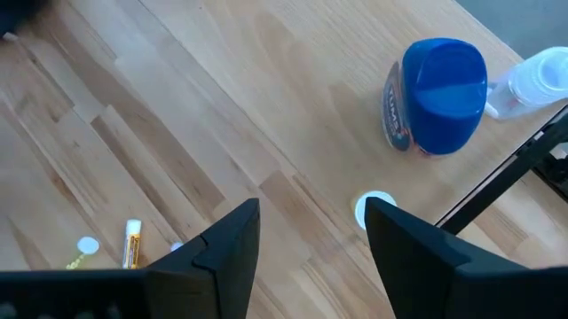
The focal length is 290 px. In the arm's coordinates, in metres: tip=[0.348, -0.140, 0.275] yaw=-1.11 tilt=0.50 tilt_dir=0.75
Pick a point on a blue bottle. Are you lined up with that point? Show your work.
Blue bottle: at (441, 97)
Going straight down, the gripper lands at: (326, 201)
Offset right in the image ≈ 0.062 m
Offset up in the image ≈ 0.056 m
Image right, in the arm's axes = (cos(yaw), sin(yaw)) = (cos(-1.11), sin(-1.11)) = (0.445, -0.896)
Image up, in the arm's axes = (-sin(yaw), cos(yaw)) = (0.896, 0.445)
Move = offset right × image right + offset up × image up = 0.062 × (0.445, -0.896) + 0.056 × (0.896, 0.445) = (0.078, -0.031) m
Target = tip + move = (0.348, -0.140) + (0.078, -0.031) = (0.426, -0.171) m
Length of the move = √(0.078² + (-0.031)²) = 0.084 m
Lined up (within 0.02 m)? 0.084 ≥ 0.02, so no
